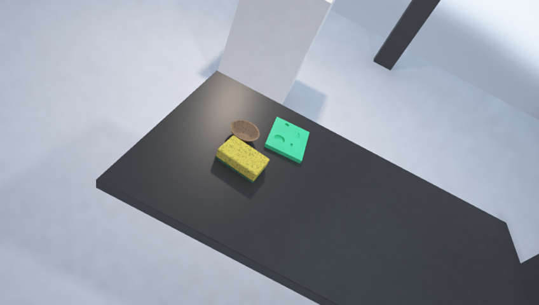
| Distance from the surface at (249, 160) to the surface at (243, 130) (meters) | 0.137 m |
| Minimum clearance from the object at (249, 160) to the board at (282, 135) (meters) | 0.065 m |
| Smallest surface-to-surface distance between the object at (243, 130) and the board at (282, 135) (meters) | 0.027 m |
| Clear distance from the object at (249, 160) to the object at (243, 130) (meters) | 0.008 m |
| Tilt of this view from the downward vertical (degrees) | 50° |
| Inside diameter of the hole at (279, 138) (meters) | 0.033 m |
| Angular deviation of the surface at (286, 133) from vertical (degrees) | 90° |
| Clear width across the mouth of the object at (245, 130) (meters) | 0.073 m |
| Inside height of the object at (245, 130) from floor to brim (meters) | 0.019 m |
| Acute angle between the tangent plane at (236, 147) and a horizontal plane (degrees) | 0° |
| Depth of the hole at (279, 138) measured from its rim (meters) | 0.006 m |
